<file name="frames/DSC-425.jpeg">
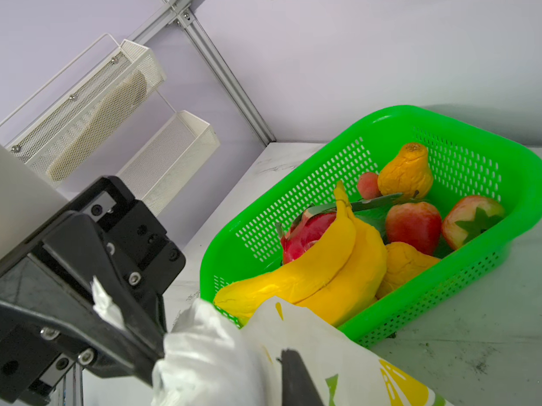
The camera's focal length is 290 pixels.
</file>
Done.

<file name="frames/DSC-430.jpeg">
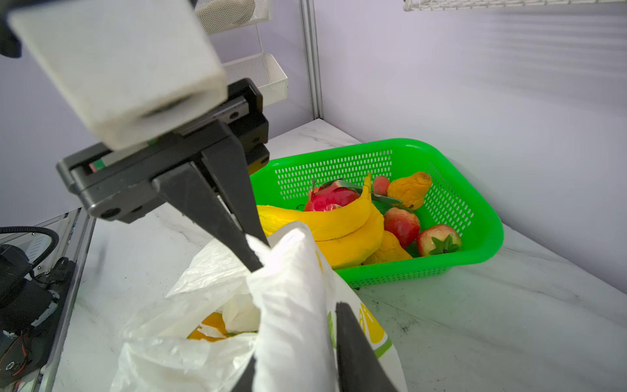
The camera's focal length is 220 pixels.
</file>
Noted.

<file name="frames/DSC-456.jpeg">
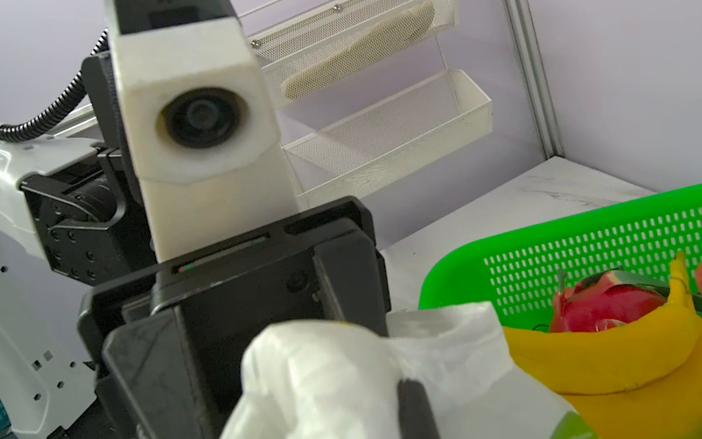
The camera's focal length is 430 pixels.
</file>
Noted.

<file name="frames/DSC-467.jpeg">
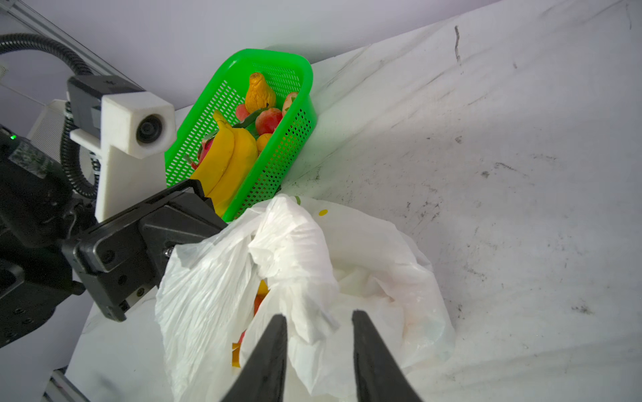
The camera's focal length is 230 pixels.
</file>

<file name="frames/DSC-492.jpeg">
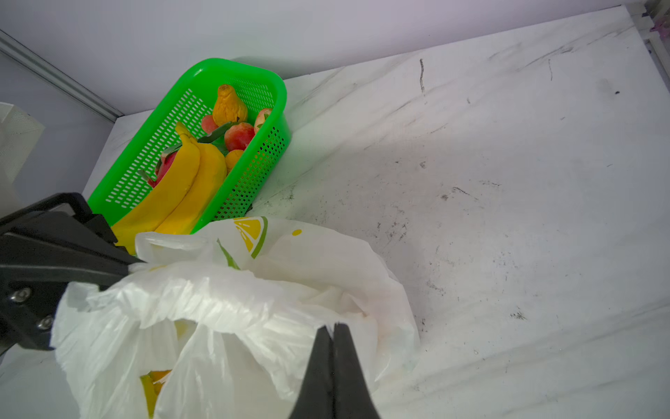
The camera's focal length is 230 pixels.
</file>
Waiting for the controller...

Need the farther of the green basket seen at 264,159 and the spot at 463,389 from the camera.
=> The green basket seen at 264,159, I'd say.
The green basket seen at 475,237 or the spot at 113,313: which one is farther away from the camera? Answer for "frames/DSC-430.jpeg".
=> The spot at 113,313, I'd say.
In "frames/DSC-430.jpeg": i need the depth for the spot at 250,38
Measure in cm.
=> Roughly 60.2 cm.
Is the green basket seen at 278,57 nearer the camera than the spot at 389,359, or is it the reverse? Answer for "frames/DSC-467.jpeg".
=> The spot at 389,359, it seems.
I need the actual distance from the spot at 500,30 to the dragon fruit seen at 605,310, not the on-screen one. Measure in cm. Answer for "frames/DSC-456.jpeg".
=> Looks like 55.2 cm.
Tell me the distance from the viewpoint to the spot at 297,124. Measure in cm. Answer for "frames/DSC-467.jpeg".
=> Estimated at 37.4 cm.
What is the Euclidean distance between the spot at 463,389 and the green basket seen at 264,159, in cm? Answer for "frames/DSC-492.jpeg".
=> Around 37.4 cm.
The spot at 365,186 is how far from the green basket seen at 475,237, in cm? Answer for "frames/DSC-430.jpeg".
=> Roughly 15.8 cm in a straight line.
